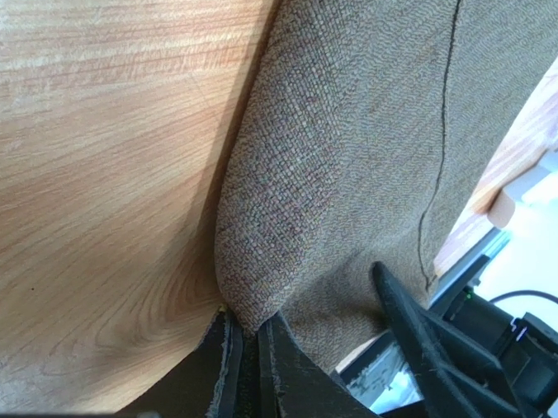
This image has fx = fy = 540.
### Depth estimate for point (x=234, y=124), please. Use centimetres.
12.1

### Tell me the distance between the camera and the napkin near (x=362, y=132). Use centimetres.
16.4

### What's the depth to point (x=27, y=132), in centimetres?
7.9

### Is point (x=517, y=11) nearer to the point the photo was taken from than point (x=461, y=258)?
Yes

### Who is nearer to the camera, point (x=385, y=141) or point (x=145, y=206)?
point (x=145, y=206)

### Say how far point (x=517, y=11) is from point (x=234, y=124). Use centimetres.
15.0

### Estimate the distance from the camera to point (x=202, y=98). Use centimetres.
10.8

